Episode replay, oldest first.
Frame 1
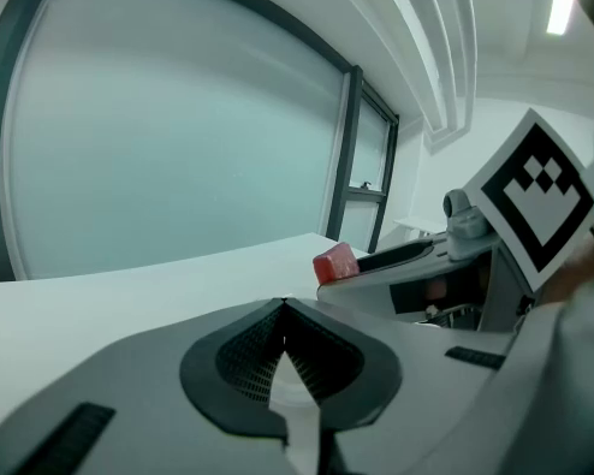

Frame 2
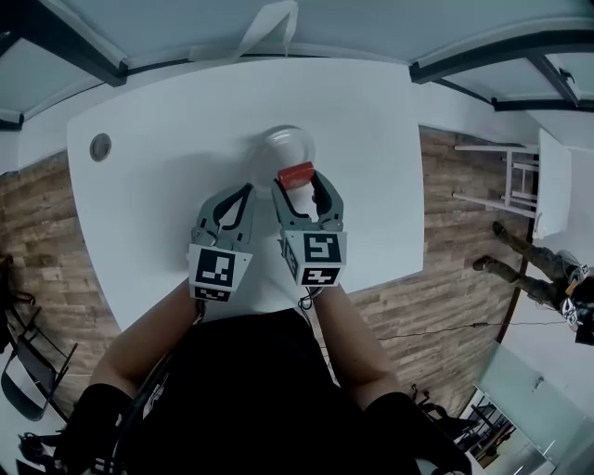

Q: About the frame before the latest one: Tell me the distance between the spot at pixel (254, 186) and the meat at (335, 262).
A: 29.2 inches
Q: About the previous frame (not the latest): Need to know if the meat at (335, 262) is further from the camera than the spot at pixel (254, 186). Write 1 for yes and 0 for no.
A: 0
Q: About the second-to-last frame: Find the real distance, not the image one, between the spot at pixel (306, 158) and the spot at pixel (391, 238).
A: 53.1 inches
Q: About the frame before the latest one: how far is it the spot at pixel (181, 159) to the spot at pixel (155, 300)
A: 22.0 inches
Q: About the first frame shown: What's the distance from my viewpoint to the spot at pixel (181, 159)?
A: 21.6 inches
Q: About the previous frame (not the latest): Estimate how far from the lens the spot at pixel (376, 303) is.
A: 4.3 inches
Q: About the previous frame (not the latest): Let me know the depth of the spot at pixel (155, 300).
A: 7.9 inches
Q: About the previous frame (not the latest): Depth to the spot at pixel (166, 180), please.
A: 21.2 inches
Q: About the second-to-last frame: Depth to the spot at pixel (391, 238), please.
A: 71.6 inches
